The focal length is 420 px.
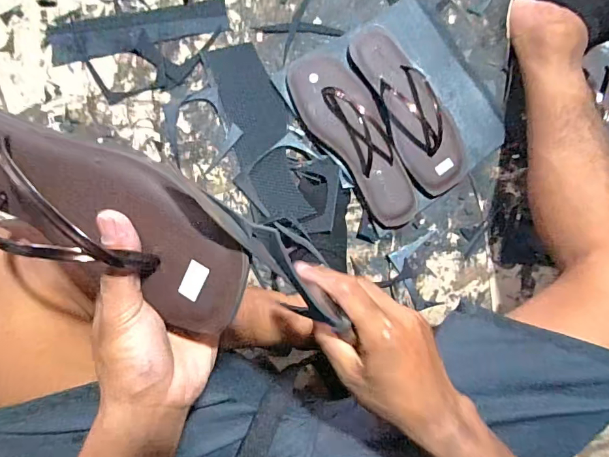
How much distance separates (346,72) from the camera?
580 mm

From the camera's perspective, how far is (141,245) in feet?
0.823

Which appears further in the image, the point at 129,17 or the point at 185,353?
the point at 129,17

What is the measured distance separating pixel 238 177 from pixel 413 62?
29.1 centimetres

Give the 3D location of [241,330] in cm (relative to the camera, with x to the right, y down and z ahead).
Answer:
(-6.5, 10.5, 43.2)

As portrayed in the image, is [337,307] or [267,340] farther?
[267,340]

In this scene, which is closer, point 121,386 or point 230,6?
point 121,386

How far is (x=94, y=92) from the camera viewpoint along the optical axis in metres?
0.612

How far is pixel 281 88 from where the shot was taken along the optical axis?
59.3 cm

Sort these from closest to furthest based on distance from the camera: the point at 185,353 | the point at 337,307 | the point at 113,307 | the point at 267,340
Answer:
1. the point at 113,307
2. the point at 185,353
3. the point at 337,307
4. the point at 267,340

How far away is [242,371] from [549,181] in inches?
15.86

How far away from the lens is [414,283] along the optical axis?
58.3 cm

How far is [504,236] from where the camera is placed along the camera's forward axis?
23.28 inches

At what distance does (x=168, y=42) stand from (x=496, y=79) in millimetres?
472

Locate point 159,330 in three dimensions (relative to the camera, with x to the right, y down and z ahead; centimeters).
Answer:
(-9.0, 6.3, 25.9)

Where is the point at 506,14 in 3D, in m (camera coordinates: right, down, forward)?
(0.281, -0.299, 0.584)

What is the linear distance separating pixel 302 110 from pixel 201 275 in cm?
38.4

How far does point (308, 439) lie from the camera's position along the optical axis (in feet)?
1.367

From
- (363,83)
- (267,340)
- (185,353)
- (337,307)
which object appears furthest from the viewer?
(363,83)

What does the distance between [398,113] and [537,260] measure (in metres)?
0.284

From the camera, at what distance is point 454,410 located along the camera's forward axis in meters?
0.311

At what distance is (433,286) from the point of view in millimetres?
590

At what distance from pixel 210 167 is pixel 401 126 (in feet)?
0.895
